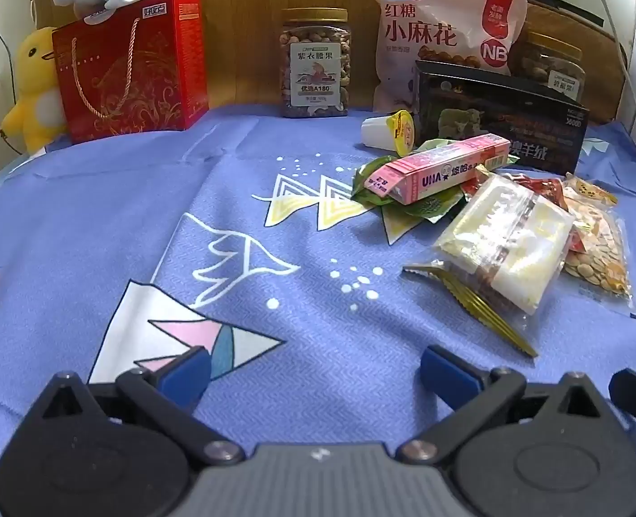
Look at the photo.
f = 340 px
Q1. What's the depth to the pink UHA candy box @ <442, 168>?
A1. 208 mm or so.

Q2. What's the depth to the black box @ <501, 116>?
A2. 288 mm or so.

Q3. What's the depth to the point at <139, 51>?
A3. 320 mm or so.

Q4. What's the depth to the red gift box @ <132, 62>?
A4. 328 mm or so.

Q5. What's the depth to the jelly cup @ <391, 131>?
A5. 291 mm or so.

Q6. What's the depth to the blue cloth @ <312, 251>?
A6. 199 mm or so.

